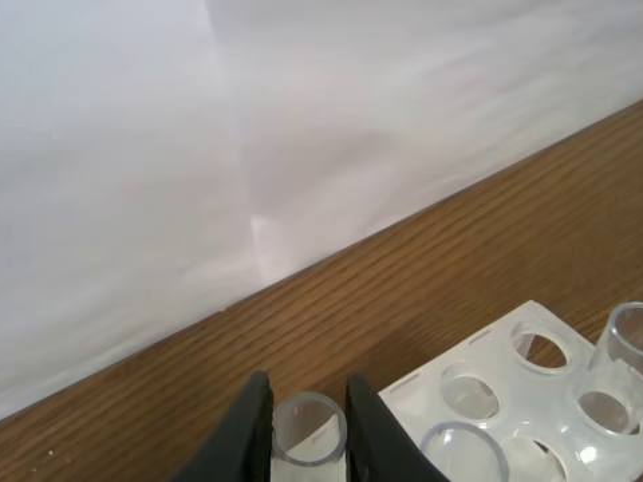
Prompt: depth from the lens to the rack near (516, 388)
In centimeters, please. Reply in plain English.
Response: Looking through the camera, the rack near (516, 388) is about 13.1 centimeters away.

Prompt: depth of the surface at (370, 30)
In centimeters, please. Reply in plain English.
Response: Looking through the camera, the surface at (370, 30) is about 23.8 centimeters away.

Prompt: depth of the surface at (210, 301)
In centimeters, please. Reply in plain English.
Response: Looking through the camera, the surface at (210, 301) is about 27.7 centimeters away.

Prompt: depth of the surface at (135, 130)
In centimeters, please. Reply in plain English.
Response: Looking through the camera, the surface at (135, 130) is about 19.8 centimeters away.

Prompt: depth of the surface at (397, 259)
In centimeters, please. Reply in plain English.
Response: Looking through the camera, the surface at (397, 259) is about 30.9 centimeters away.

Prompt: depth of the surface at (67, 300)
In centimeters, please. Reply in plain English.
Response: Looking through the camera, the surface at (67, 300) is about 22.4 centimeters away.

